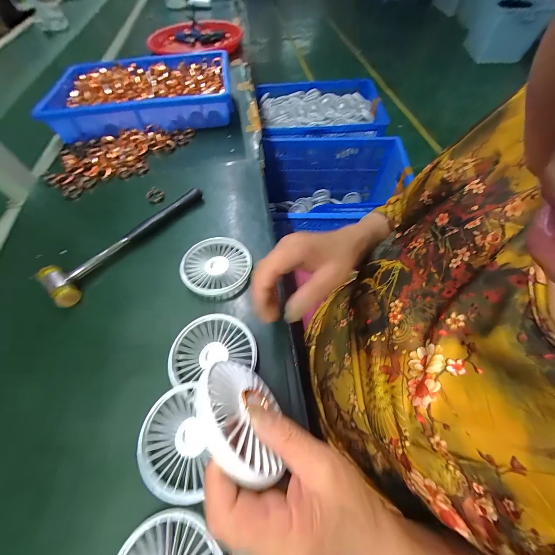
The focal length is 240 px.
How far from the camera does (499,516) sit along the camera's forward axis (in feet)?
0.465

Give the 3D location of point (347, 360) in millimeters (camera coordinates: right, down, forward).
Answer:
(86, 102, 291)

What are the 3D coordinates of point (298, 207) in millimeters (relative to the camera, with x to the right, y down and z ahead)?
(113, -380, 1298)

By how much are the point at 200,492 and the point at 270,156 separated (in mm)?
1149

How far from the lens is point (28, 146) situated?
1.172m

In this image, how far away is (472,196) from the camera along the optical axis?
0.195 metres

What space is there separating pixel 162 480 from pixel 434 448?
21.9 cm

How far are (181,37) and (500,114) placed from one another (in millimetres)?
924

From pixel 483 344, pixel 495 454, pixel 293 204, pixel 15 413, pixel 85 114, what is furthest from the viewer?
pixel 293 204

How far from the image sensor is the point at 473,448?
14.4 cm

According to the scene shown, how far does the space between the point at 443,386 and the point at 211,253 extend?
291mm

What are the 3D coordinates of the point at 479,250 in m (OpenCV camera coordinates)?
(0.154, -0.020, 0.182)

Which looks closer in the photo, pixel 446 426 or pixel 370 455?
pixel 446 426

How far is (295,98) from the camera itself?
1305 mm

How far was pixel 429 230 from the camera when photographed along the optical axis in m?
0.227

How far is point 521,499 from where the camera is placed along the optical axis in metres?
0.134

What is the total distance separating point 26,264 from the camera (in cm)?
40.9

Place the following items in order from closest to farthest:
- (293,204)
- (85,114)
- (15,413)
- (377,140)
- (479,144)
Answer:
(479,144) → (15,413) → (85,114) → (377,140) → (293,204)

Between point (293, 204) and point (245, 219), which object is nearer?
point (245, 219)

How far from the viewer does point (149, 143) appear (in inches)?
17.78

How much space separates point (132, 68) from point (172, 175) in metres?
0.303

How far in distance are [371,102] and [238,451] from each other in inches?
64.19

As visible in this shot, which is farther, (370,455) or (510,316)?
(370,455)
